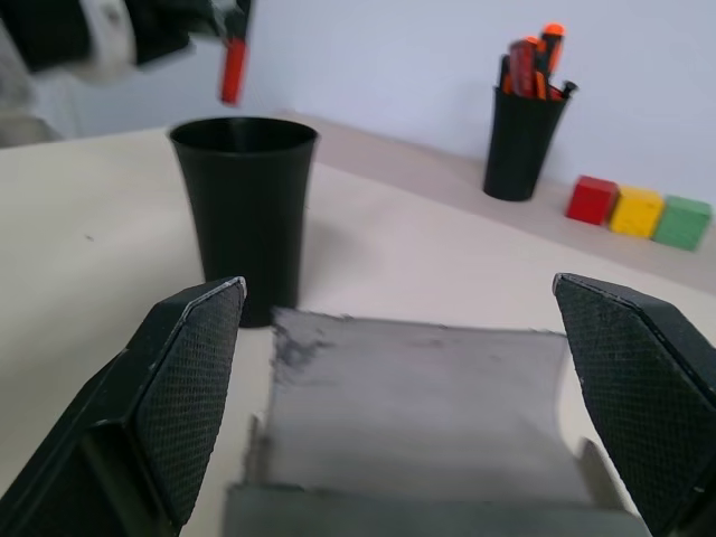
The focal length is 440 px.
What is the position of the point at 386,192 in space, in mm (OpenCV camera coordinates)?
(40, -84, 500)

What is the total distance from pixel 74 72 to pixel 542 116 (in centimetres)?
42.1

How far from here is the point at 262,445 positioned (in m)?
0.198

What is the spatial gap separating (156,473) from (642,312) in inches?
3.12

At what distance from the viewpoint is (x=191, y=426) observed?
0.071 meters

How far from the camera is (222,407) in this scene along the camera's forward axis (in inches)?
3.39

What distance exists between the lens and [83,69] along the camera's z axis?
179 millimetres

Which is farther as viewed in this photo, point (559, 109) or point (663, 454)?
point (559, 109)

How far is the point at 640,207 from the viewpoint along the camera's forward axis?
44.1 cm

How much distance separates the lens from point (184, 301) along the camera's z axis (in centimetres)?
7.7

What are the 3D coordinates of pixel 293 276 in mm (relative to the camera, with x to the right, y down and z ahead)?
(-34, 6, 259)

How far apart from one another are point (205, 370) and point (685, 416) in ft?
0.245

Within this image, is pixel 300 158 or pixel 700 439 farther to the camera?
pixel 300 158

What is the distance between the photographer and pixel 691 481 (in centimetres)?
6.0

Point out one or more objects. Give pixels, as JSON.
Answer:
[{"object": "grey case", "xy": [414, 404]}]

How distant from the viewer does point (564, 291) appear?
99 mm

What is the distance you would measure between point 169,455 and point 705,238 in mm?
564

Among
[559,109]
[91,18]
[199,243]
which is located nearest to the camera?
[91,18]
